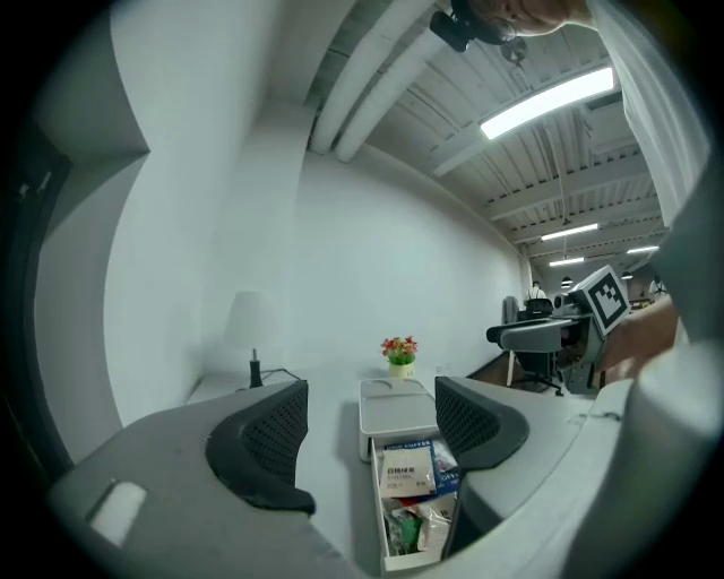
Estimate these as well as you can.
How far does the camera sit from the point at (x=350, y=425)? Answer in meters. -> I'd say 0.39 meters.
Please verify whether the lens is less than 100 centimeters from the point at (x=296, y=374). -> Yes
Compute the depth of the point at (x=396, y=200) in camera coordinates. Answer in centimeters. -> Estimated at 154 centimeters.
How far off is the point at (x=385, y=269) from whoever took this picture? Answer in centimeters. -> Roughly 141 centimeters.
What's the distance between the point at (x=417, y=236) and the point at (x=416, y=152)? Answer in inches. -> About 44 inches.
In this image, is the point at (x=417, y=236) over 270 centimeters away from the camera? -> No
